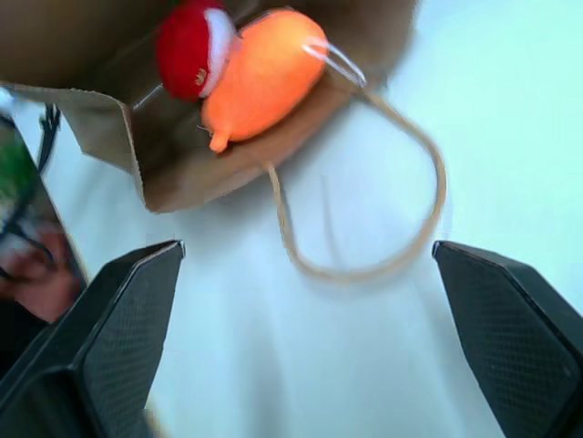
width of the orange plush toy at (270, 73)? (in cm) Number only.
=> 4.3
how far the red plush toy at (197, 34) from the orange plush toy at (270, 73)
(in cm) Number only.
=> 4.4
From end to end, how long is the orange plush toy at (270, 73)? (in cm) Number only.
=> 8.5
